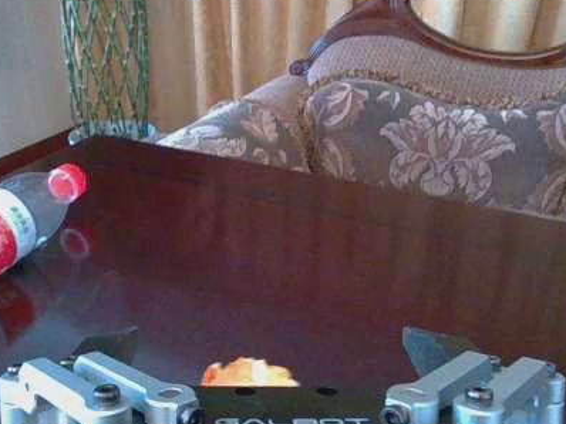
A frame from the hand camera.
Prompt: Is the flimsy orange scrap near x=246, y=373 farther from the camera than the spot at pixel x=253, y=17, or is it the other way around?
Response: The spot at pixel x=253, y=17.

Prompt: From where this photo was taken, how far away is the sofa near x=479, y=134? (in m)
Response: Around 1.408 metres.

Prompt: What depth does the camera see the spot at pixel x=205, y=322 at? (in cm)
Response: Around 37.9 centimetres.

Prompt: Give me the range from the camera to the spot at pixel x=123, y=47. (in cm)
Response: Around 197.1 centimetres.

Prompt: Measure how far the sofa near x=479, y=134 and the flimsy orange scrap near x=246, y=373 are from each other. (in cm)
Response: Around 124.5 centimetres.

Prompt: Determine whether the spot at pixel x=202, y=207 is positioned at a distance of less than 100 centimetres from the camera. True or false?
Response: True.

